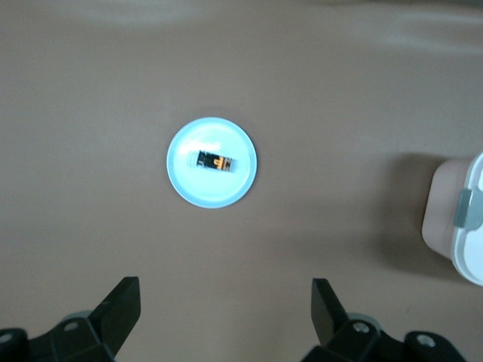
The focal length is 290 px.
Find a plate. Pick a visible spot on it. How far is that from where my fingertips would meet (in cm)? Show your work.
Where the fingertips would meet: pixel (225, 294), depth ~ 16.4 cm
Plate: pixel (189, 185), depth ~ 62.2 cm
Ahead = object depth - fingertip depth = 62.2 - 16.4 = 45.8 cm
Right of the fingertips ~ -10.6 cm
Down from the fingertips ~ -6.0 cm
Distance = sqrt(ahead**2 + right**2 + down**2) = sqrt(45.8**2 + (-10.6)**2 + (-6.0)**2) = 47.4 cm
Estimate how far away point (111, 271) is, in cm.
63.8
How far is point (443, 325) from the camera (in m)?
0.633
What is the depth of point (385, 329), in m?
0.635
